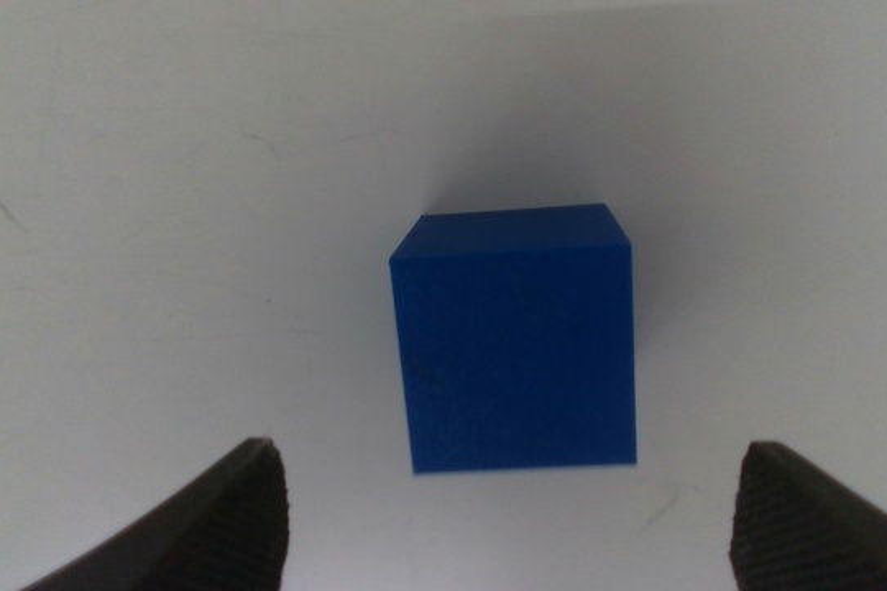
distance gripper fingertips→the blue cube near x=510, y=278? 4.6 centimeters.
